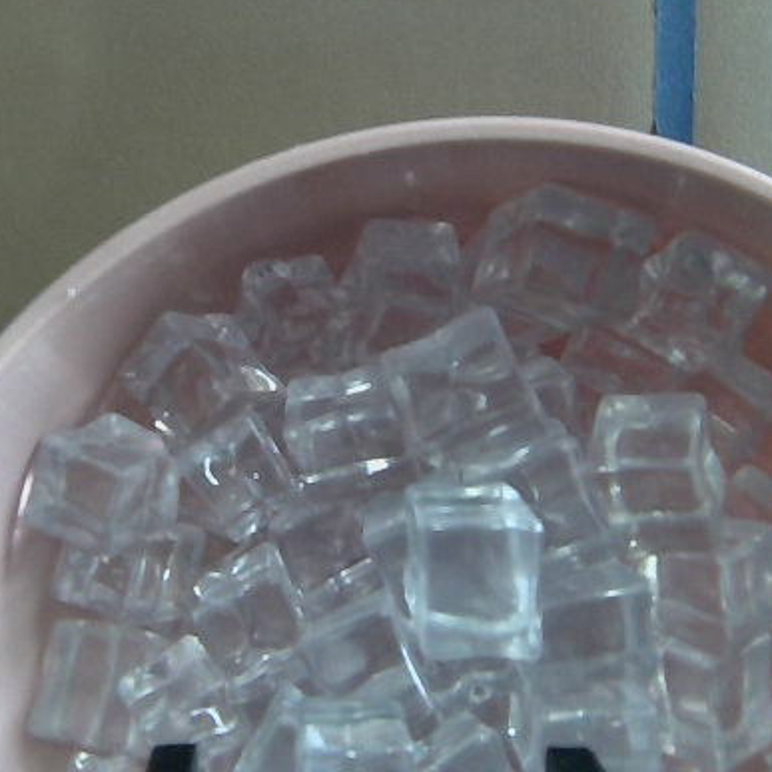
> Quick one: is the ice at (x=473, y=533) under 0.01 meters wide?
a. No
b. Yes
a
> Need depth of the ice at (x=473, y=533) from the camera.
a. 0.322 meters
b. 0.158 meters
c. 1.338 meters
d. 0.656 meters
b
